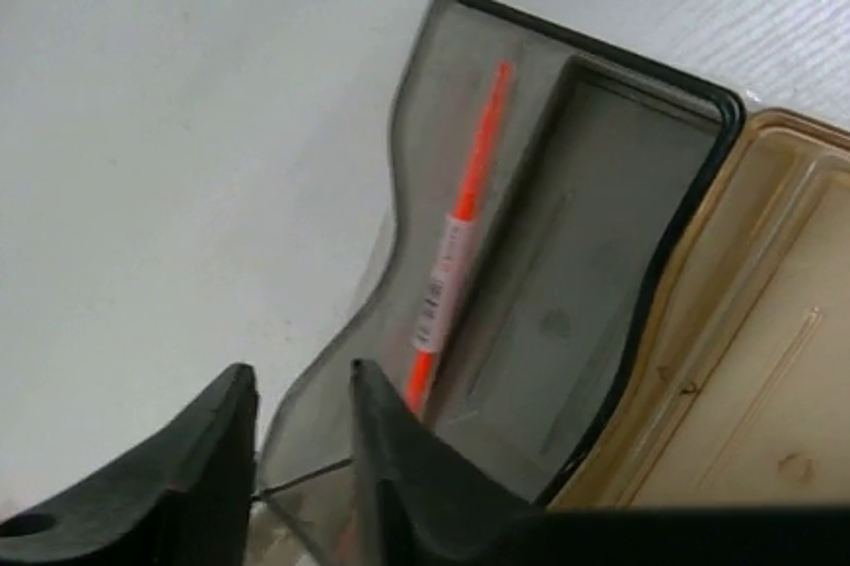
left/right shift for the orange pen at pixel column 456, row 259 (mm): right: 43
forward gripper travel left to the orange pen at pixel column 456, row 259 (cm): 6.9
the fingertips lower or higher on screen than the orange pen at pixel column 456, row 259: lower
